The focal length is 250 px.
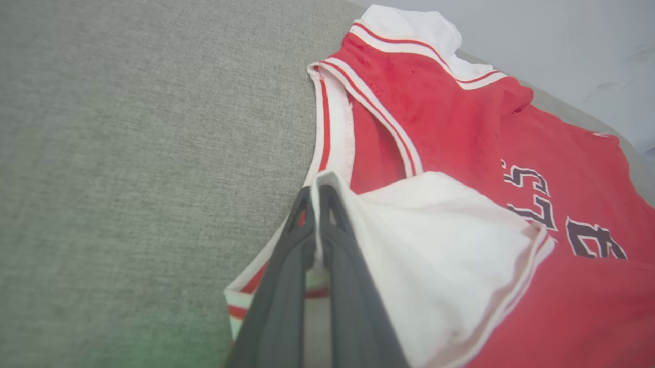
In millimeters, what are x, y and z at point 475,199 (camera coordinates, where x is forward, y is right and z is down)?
(145, 85, 9)

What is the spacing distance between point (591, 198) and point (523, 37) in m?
0.434

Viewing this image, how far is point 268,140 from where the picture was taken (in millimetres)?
133

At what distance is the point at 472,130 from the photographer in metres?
0.191

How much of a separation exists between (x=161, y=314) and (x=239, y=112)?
0.321 feet

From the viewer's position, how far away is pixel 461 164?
6.73 inches

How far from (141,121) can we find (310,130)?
83mm

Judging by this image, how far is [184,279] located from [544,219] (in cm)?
22.9

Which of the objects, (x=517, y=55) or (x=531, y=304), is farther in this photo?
(x=517, y=55)

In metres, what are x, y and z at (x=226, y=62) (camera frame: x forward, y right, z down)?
(0.151, -0.062, -0.075)

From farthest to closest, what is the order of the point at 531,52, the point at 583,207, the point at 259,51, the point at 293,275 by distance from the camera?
the point at 531,52 > the point at 583,207 > the point at 259,51 > the point at 293,275

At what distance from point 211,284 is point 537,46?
0.710 metres

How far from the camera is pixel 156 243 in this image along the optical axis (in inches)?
3.71

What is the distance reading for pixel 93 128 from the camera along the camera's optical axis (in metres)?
0.105

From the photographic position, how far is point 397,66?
19.5 centimetres

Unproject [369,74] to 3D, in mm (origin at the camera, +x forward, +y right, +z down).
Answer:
(177, 30, -78)

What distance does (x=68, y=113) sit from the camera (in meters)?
0.104

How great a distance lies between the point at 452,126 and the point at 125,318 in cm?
20.7

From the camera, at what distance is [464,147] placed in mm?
181

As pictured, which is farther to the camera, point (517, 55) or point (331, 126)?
point (517, 55)

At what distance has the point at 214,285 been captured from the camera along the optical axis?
0.095m

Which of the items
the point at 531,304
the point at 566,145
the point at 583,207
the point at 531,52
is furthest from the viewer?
the point at 531,52
